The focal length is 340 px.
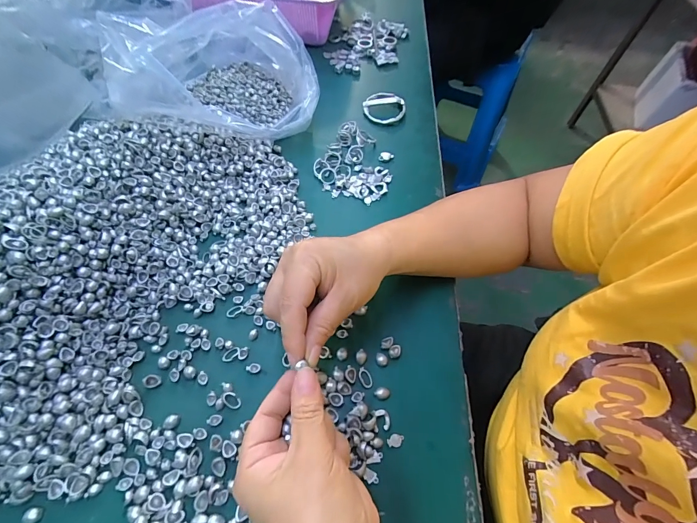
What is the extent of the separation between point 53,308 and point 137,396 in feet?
0.342

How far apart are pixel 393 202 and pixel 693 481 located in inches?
12.35

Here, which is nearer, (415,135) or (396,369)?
(396,369)

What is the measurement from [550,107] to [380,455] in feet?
6.180

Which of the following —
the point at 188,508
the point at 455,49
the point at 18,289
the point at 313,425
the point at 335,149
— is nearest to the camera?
the point at 313,425

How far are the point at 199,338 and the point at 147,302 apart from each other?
65 millimetres

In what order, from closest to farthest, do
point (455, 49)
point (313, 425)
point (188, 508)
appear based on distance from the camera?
point (313, 425), point (188, 508), point (455, 49)

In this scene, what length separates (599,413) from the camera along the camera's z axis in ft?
0.660

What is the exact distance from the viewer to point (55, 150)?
33.9cm

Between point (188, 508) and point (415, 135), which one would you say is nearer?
point (188, 508)

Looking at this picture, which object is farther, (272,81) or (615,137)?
(272,81)

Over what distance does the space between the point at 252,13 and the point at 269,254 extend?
289 millimetres

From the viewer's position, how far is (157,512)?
233mm

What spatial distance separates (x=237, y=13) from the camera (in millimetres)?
388

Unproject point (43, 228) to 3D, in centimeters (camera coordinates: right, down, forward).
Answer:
(-26.5, -2.9, 28.7)

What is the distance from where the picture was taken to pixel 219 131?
0.398m

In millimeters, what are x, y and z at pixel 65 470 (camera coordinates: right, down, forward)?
(-206, 152, 242)

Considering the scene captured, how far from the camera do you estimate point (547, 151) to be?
59.57 inches

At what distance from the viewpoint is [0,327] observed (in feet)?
0.839

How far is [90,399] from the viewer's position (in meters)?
0.259

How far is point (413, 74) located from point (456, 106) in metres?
0.954

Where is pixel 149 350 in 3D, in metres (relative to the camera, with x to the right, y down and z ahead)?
(-0.177, 0.079, 0.296)

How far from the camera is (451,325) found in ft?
1.064
